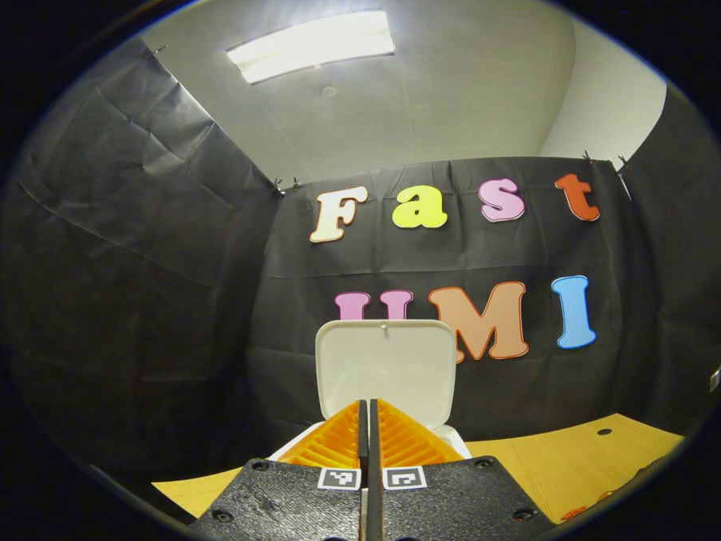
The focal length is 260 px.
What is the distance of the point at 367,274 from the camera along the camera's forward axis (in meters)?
0.95

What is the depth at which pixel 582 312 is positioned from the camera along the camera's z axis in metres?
0.62

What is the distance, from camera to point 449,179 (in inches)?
38.97

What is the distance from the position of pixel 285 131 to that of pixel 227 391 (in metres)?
2.13

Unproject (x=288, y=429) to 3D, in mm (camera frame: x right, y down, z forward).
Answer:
(-307, 744, 826)

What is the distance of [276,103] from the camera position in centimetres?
153.8

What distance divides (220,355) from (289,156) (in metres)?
2.03

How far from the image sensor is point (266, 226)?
1.11 meters

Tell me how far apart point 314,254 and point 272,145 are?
1615 mm

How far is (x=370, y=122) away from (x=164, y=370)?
85.68 inches

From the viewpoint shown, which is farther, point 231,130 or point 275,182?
point 231,130

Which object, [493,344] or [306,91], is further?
[306,91]

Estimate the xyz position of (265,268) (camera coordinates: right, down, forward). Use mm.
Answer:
(-433, -11, 1093)

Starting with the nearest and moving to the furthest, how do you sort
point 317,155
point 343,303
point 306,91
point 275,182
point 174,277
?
point 174,277
point 343,303
point 275,182
point 306,91
point 317,155

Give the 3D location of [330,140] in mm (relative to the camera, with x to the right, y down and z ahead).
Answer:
(-272, -1268, 1920)

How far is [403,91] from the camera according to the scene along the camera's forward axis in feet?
4.71

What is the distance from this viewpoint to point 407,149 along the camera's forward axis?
199.2cm

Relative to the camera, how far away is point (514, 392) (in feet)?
2.09

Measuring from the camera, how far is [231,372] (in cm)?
83.1

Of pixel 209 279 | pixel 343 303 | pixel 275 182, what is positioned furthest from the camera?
pixel 275 182

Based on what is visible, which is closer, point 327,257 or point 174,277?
point 174,277

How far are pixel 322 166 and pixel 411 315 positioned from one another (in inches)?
77.02

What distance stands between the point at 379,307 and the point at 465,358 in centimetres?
36.2
